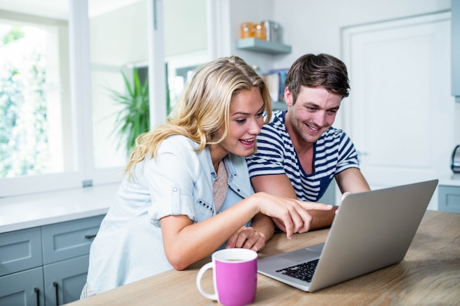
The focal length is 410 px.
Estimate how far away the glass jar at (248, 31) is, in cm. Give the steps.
Opposite edges: (247, 21), (247, 38)
True size ≈ 14.1 cm
Size in pixels = 38 − 21 = 17 px
Distance from the camera = focal length × true size ÷ size in pixels = 410 × 14.1 ÷ 17 = 340.1 cm
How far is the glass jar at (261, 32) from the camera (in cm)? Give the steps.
Opposite edges: (261, 22), (261, 39)
True size ≈ 15.5 cm
Size in pixels = 39 − 22 = 17 px
Distance from the camera = focal length × true size ÷ size in pixels = 410 × 15.5 ÷ 17 = 373.8 cm
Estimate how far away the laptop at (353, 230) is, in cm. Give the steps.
Opposite edges: (258, 267), (427, 208)
True size ≈ 35.9 cm
Size in pixels = √((427 − 258)² + (267 − 208)²) = 179 px
Distance from the camera = focal length × true size ÷ size in pixels = 410 × 35.9 ÷ 179 = 82.2 cm
